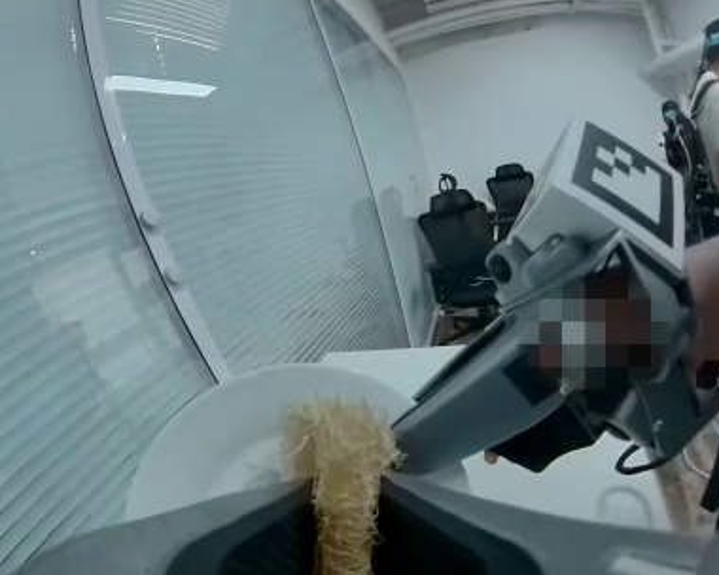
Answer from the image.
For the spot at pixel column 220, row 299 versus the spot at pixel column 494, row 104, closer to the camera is the spot at pixel column 220, row 299.
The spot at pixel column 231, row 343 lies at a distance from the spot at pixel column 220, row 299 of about 8.5cm.
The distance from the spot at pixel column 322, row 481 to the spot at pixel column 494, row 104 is 376.6cm.
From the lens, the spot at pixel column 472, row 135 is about 296.8cm away.
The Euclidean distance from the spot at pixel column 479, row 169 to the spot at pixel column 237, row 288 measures 321.5cm.
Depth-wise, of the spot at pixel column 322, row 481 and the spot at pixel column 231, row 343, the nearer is the spot at pixel column 322, row 481.
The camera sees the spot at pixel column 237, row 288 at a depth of 54.6cm.
